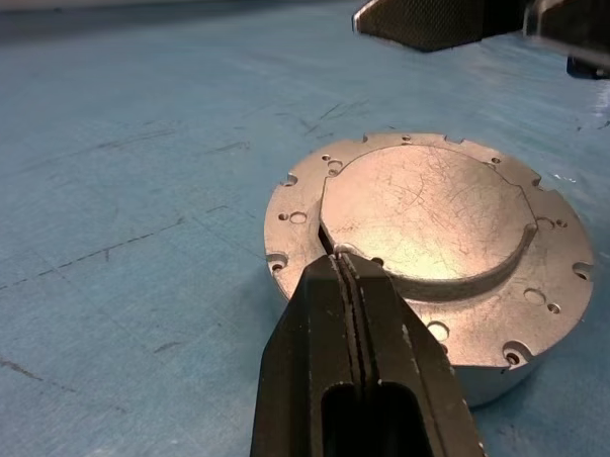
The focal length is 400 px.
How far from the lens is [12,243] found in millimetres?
156

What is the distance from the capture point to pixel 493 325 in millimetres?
97

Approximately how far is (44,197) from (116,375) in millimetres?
110

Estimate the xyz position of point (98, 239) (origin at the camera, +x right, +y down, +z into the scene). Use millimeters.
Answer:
(-84, 4, 161)

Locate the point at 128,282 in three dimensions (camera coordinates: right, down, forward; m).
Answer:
(-0.063, 0.020, 0.143)

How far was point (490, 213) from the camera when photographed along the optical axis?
0.382 ft

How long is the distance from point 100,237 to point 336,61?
1.070 feet

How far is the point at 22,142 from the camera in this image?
0.732 feet

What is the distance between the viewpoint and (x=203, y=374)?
0.12 meters

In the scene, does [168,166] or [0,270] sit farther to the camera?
[168,166]

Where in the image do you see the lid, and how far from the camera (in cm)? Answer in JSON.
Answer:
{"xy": [426, 208], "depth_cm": 11.8}

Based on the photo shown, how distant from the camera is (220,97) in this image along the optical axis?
0.984 ft

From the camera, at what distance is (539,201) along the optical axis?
12.7 cm

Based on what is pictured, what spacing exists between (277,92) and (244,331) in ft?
0.77

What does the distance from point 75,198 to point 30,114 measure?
114mm

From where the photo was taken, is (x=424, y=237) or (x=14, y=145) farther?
(x=14, y=145)

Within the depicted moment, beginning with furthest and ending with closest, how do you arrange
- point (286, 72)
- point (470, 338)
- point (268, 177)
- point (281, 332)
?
1. point (286, 72)
2. point (268, 177)
3. point (470, 338)
4. point (281, 332)

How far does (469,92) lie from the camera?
367mm
